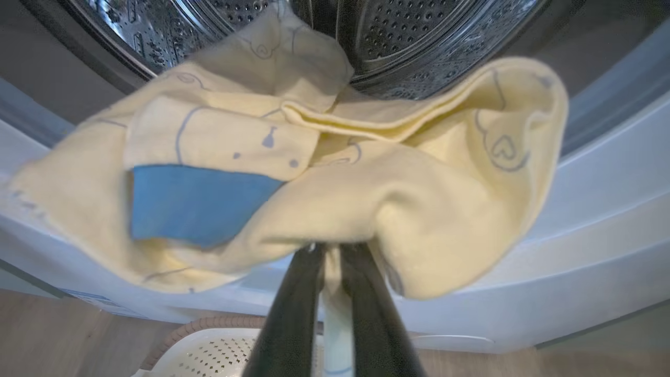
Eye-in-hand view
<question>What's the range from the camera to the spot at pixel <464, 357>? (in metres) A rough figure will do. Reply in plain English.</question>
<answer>In this image, the depth of the spot at pixel <464, 357> is roughly 0.38 metres.</answer>
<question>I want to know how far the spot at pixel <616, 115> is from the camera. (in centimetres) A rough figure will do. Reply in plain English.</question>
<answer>Relative to the camera, the spot at pixel <616, 115> sits at a depth of 9 centimetres.</answer>
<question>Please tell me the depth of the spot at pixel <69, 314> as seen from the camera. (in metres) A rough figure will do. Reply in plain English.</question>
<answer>From the lens, the spot at pixel <69, 314> is about 0.39 metres away.</answer>
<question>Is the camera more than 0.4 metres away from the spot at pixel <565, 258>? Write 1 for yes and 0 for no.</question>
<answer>0</answer>
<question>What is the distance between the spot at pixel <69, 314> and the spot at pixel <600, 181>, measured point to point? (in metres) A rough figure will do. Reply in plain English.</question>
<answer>The Euclidean distance from the spot at pixel <69, 314> to the spot at pixel <600, 181> measures 0.65 metres.</answer>
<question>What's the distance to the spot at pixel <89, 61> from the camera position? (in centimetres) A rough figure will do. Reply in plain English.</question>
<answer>Relative to the camera, the spot at pixel <89, 61> sits at a depth of 15 centimetres.</answer>
